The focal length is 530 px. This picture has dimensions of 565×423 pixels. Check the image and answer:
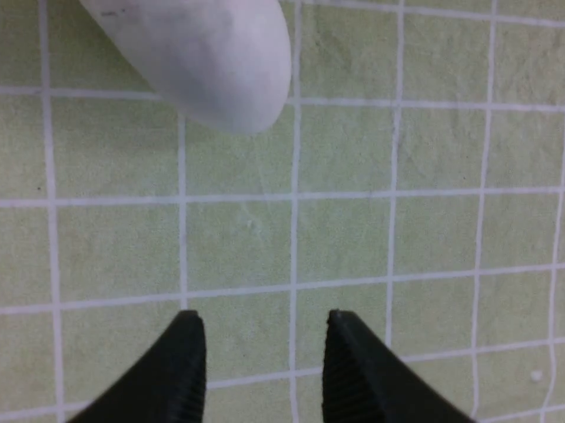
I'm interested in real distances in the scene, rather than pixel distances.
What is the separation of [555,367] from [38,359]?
25.5 centimetres

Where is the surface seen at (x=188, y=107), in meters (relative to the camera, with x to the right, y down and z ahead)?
(-0.032, -0.035, 0.177)

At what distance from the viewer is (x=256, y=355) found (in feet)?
0.74

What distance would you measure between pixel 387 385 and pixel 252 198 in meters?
0.14

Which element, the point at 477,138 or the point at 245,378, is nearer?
the point at 245,378

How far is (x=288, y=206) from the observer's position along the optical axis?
0.737 ft

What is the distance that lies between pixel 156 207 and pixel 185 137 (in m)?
0.03

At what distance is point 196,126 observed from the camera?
20.6 centimetres

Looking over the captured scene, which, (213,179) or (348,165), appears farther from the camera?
(348,165)

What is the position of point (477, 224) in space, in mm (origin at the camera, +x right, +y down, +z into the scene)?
(94, 6, 261)

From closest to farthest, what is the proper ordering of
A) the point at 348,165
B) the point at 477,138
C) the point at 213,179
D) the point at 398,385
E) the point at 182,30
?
the point at 398,385
the point at 182,30
the point at 213,179
the point at 348,165
the point at 477,138

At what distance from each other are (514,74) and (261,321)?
0.543 ft

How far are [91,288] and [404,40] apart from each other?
167 millimetres

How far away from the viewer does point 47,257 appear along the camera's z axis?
19.2cm

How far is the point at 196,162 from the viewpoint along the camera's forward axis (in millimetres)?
208

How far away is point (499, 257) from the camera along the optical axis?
26.8 centimetres

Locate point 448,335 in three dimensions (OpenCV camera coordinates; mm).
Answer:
(80, 61, 262)

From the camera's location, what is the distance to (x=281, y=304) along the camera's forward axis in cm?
22.9

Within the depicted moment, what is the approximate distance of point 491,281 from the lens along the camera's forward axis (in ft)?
0.88

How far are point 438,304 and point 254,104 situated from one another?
0.464 feet

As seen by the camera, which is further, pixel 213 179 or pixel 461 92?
pixel 461 92

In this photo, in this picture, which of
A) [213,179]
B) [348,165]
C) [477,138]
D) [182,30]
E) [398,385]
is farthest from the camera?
[477,138]

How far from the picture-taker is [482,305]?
0.27 metres
